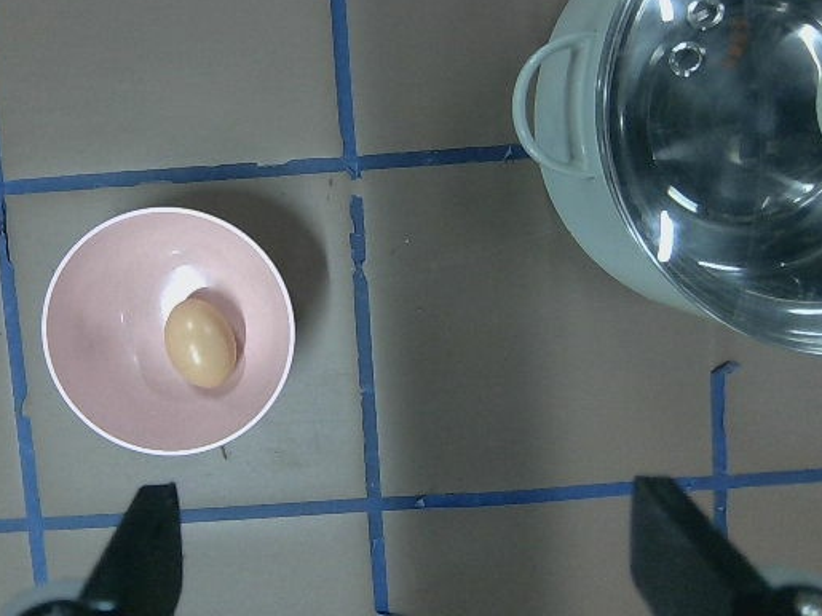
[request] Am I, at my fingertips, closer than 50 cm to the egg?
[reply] yes
